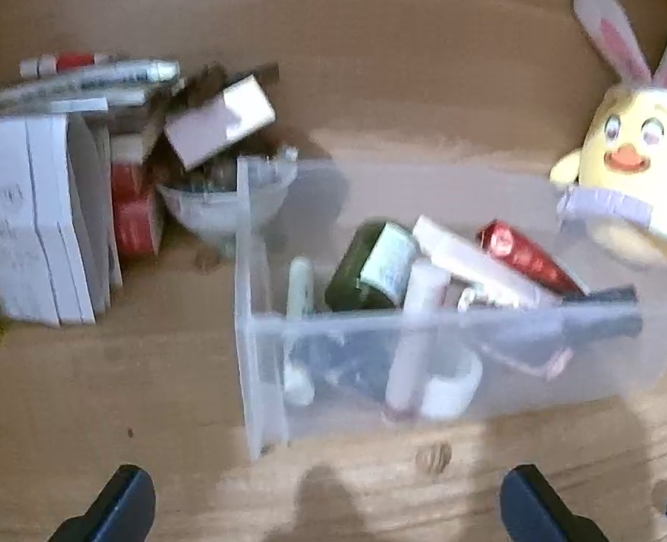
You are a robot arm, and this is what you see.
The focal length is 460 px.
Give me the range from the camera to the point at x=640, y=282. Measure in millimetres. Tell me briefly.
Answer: Depth: 258mm.
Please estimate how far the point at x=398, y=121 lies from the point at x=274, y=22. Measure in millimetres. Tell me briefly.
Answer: Roughly 142mm in a straight line.
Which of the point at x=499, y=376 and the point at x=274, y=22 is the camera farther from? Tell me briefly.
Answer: I think the point at x=274, y=22.
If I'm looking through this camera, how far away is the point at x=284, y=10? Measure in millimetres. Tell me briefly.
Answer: Estimated at 328mm.
